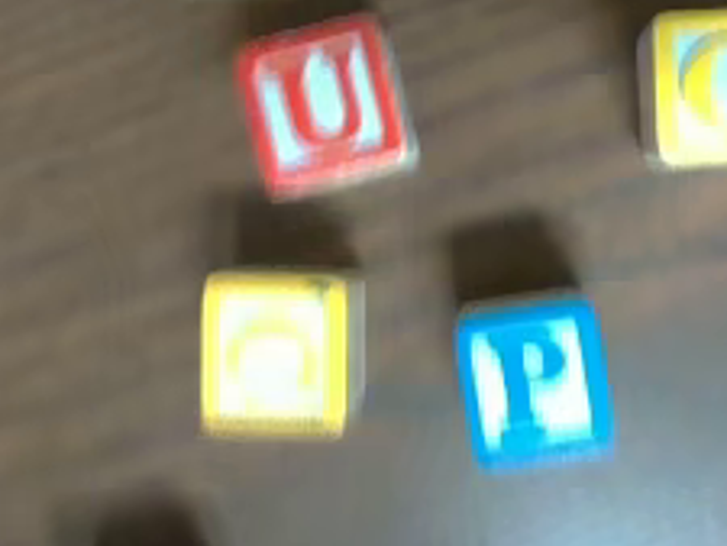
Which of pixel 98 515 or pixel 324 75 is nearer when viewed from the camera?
pixel 324 75

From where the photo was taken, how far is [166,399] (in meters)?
0.259

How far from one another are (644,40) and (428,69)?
2.04 inches

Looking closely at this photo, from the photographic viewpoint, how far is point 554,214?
0.796 feet

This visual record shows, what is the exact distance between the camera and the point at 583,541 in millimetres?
247

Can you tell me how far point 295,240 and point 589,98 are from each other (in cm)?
7.6

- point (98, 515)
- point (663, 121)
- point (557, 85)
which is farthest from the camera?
point (98, 515)

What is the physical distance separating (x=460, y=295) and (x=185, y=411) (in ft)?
0.233

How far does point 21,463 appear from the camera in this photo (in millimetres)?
265

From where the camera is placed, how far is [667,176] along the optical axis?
0.238 metres

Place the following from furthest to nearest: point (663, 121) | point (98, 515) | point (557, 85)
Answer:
point (98, 515) > point (557, 85) > point (663, 121)

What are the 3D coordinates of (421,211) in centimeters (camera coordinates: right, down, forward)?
(1.4, -1.4, 24.7)

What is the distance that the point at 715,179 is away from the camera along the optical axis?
236 millimetres

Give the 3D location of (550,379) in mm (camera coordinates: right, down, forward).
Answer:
(39, 22, 214)

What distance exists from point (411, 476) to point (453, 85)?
0.093m

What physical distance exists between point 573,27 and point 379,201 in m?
0.061

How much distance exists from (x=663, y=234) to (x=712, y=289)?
17 millimetres

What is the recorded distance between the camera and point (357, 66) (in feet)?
0.700

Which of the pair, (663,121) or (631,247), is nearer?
(663,121)

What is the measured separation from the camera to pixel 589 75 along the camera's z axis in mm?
239

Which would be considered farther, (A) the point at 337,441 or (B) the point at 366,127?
(A) the point at 337,441

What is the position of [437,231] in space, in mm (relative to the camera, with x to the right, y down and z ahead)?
(18, -10, 247)

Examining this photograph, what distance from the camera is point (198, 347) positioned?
0.257 meters
